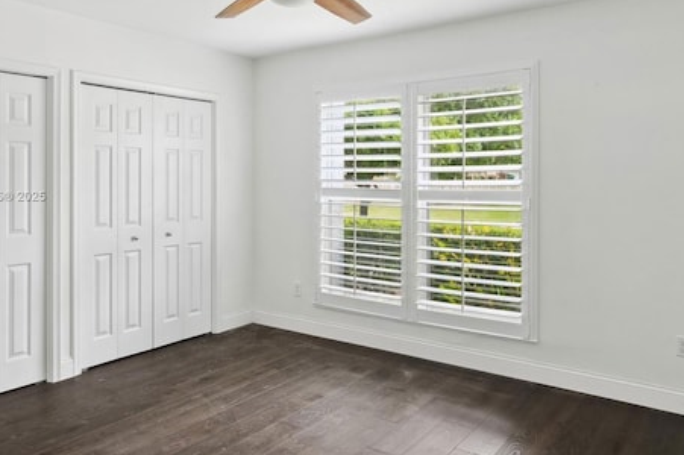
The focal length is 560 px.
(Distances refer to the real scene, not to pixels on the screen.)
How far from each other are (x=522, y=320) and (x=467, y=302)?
40 centimetres

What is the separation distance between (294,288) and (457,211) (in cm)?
179

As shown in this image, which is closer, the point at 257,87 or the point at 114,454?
the point at 114,454

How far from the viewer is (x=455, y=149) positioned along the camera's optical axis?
407cm

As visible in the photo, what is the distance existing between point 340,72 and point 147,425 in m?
3.09

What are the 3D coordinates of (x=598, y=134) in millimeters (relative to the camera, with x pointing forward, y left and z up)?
(3625, -1660, 607)

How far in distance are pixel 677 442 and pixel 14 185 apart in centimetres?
425

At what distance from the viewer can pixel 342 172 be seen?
15.8ft

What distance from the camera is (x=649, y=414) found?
3.43m

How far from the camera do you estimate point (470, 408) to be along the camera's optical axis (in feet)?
11.5

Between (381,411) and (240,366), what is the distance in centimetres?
128

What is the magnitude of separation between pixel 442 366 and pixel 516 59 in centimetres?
229

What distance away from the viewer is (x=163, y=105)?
455 cm

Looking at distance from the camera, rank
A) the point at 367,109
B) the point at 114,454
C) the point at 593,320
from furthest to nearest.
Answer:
1. the point at 367,109
2. the point at 593,320
3. the point at 114,454

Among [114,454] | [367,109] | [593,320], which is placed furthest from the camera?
[367,109]

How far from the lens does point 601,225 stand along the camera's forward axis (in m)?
3.66

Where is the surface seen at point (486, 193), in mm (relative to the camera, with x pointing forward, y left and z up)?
(4010, -1028, 247)

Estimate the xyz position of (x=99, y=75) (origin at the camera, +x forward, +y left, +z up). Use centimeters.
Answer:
(405, 178, 112)

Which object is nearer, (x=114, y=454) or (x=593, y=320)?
(x=114, y=454)

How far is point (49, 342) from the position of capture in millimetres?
3911

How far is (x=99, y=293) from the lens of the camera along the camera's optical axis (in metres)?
4.21

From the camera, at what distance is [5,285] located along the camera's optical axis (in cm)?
368

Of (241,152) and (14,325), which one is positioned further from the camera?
(241,152)
